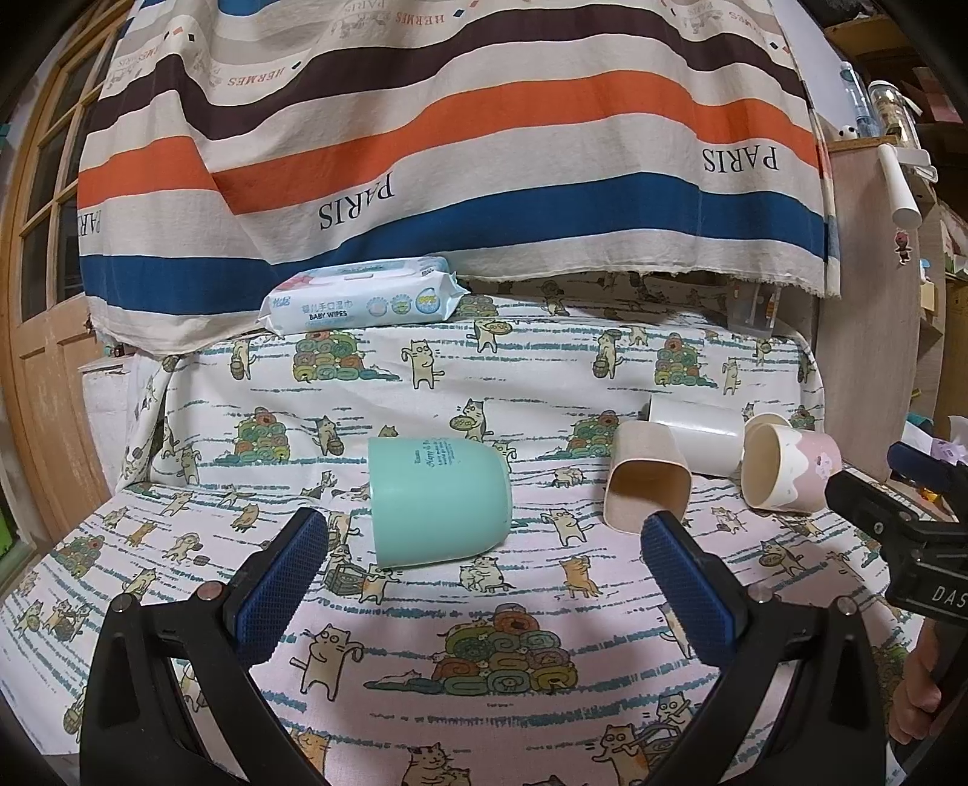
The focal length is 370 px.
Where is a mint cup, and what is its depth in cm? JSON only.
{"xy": [438, 492], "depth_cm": 21.7}
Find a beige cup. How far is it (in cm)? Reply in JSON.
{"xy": [650, 479], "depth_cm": 32.0}
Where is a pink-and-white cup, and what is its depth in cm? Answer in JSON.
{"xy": [788, 465], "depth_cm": 24.2}
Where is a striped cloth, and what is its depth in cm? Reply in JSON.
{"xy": [260, 142], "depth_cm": 28.8}
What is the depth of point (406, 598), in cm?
21.3
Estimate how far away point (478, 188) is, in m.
0.37
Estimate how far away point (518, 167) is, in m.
0.36
